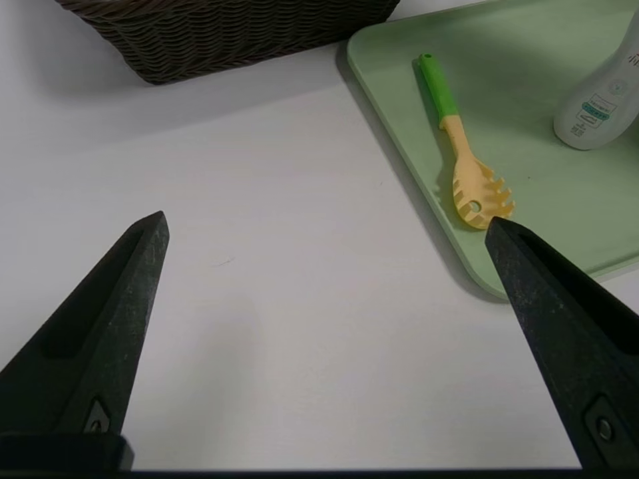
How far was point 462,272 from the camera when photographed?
0.965 feet

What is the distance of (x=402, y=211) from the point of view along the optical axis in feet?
1.027

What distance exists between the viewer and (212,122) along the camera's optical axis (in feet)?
1.109

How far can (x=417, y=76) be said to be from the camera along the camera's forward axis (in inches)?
14.70

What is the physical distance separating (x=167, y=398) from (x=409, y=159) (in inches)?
8.95

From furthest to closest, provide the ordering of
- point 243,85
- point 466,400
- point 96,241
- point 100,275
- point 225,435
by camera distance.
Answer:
point 243,85
point 96,241
point 466,400
point 225,435
point 100,275

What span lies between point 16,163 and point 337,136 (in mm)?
245

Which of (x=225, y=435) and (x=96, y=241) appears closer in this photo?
(x=225, y=435)

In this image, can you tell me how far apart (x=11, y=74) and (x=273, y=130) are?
0.232 m

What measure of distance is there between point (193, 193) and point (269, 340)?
4.77 inches

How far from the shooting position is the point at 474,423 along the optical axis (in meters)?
0.250

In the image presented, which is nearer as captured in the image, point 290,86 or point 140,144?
point 140,144

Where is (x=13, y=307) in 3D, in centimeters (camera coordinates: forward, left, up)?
(25.7, 19.3, -4.3)

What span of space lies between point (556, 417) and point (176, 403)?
8.66 inches

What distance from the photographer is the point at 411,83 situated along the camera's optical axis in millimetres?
368

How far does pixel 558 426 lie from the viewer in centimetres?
25.3

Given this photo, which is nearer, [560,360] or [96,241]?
[560,360]

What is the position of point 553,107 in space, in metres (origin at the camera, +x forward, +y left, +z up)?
(0.369, -0.194, 0.110)

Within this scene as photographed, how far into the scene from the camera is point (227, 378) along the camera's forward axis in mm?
249

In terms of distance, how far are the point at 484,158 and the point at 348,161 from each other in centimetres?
10.5

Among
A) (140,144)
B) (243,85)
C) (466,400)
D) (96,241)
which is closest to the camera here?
(466,400)

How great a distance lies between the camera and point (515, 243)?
0.111 m

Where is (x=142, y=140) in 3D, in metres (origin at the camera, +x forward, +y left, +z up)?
(0.325, 0.137, 0.077)
